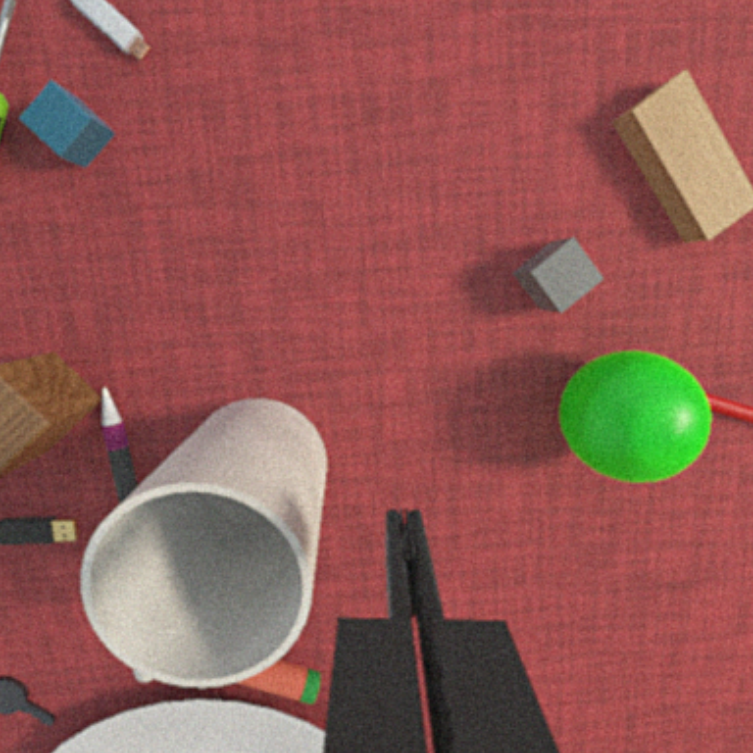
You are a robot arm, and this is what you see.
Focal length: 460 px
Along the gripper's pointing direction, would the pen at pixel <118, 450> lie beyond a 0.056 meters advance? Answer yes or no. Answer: Yes.
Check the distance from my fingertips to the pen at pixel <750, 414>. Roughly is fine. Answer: Roughly 0.24 meters.
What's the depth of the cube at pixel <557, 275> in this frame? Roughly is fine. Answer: Roughly 0.23 meters.
